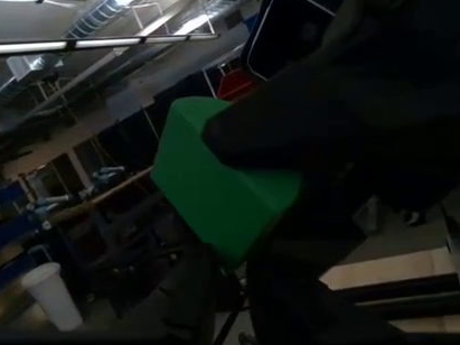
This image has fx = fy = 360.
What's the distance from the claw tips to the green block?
1.1 inches
